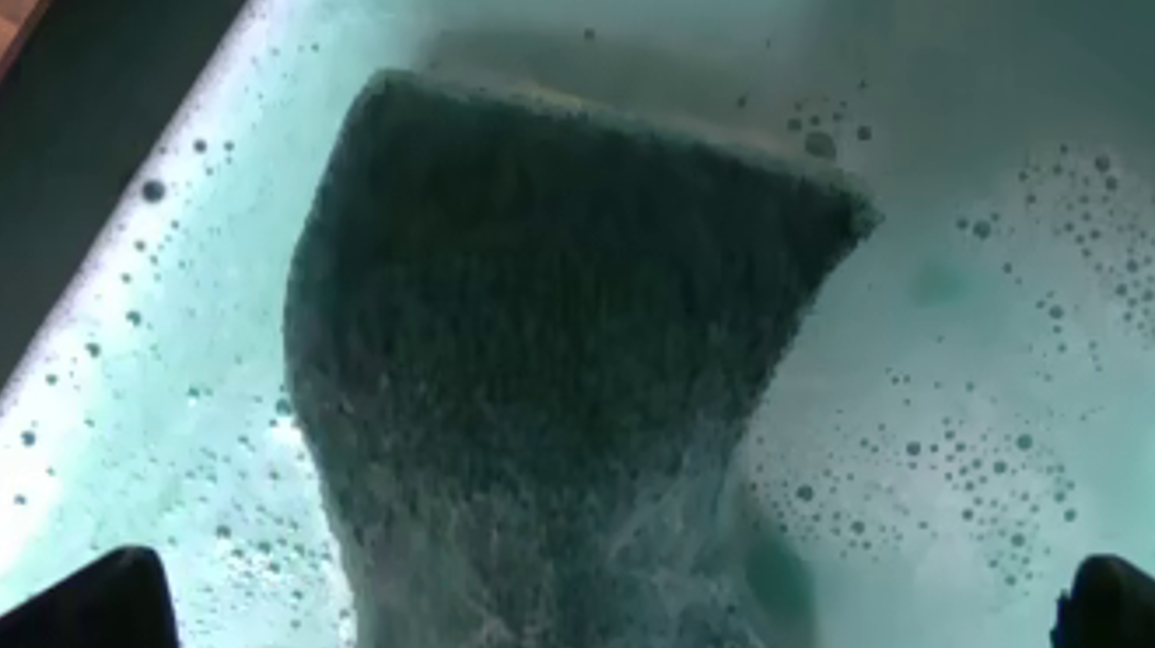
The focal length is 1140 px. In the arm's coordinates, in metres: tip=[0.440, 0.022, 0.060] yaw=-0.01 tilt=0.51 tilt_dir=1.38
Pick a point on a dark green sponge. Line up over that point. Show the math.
Dark green sponge: pixel (537, 453)
Where the gripper would land: (583, 535)
Offset right in the picture ≈ -0.005 m
Offset up in the picture ≈ 0.009 m
Picture right, in the arm's axes = (cos(yaw), sin(yaw)) = (cos(-0.01), sin(-0.01)) = (1.000, -0.010)
Picture up, in the arm's axes = (-sin(yaw), cos(yaw)) = (0.010, 1.000)
Move = offset right × picture right + offset up × picture up = -0.005 × (1.000, -0.010) + 0.009 × (0.010, 1.000) = (-0.005, 0.009) m
Goal = tip + move = (0.440, 0.022) + (-0.005, 0.009) = (0.435, 0.031) m
Length of the move = √((-0.005)² + 0.009²) = 0.010 m
Lined up before moving (within 0.02 m)? 0.010 < 0.02, so yes
